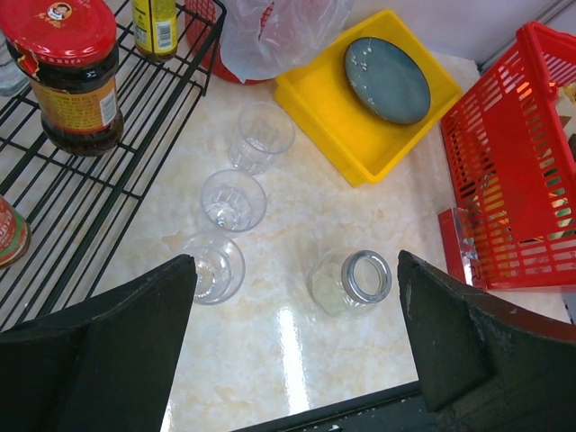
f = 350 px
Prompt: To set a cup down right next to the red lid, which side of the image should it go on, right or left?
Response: Left.

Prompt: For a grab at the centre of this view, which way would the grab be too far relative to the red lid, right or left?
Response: Right.

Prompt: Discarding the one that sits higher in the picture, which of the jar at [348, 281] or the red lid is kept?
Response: The jar.

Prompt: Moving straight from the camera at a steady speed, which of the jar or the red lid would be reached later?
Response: The jar.

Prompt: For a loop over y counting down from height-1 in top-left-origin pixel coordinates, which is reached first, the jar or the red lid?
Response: The jar.

